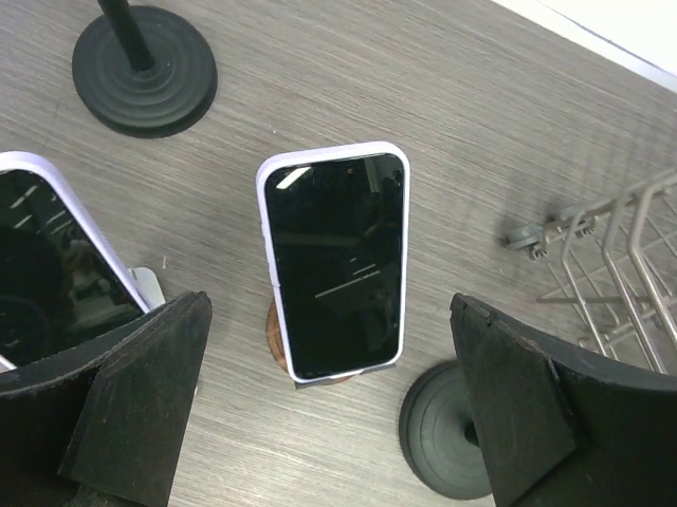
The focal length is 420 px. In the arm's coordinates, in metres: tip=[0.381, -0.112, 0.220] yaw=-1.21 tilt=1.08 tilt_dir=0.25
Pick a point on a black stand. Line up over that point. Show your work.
Black stand: at (144, 66)
Spot straight below the gripper: (300, 317)
Offset right in the image: about -0.118 m
Offset up in the image: about 0.200 m
Image right, in the arm's axes = (cos(yaw), sin(yaw)) = (cos(-1.21), sin(-1.21)) = (0.353, -0.936)
Image up, in the arm's axes = (-sin(yaw), cos(yaw)) = (0.936, 0.353)
Move = offset right * image right + offset up * image up = -0.118 * (0.353, -0.936) + 0.200 * (0.936, 0.353) = (0.146, 0.181) m
Goal = tip + move = (0.381, -0.112) + (0.146, 0.181) = (0.527, 0.069) m
Length of the move = sqrt(0.146^2 + 0.181^2) = 0.233 m
Lined up already (within 0.02 m)? 0.233 >= 0.02, so no
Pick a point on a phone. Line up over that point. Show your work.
Phone: at (332, 203)
Spot straight below the gripper: (300, 317)
Offset right in the image: about 0.010 m
Offset up in the image: about 0.054 m
Image right, in the arm's axes = (cos(yaw), sin(yaw)) = (cos(-1.21), sin(-1.21)) = (0.353, -0.936)
Image up, in the arm's axes = (-sin(yaw), cos(yaw)) = (0.936, 0.353)
Move = offset right * image right + offset up * image up = 0.010 * (0.353, -0.936) + 0.054 * (0.936, 0.353) = (0.054, 0.010) m
Goal = tip + move = (0.381, -0.112) + (0.054, 0.010) = (0.435, -0.102) m
Length of the move = sqrt(0.054^2 + 0.010^2) = 0.055 m
Lined up already (within 0.02 m)? 0.055 >= 0.02, so no
